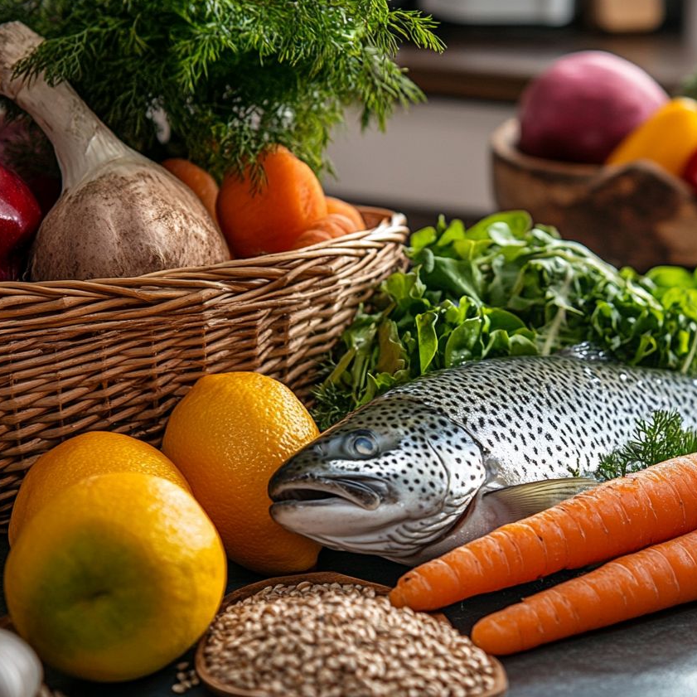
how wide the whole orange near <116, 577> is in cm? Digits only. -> 6.9
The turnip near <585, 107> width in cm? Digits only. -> 8.6
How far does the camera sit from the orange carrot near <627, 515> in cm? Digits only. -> 62.2
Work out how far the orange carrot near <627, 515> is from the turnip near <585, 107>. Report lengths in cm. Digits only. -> 46.3
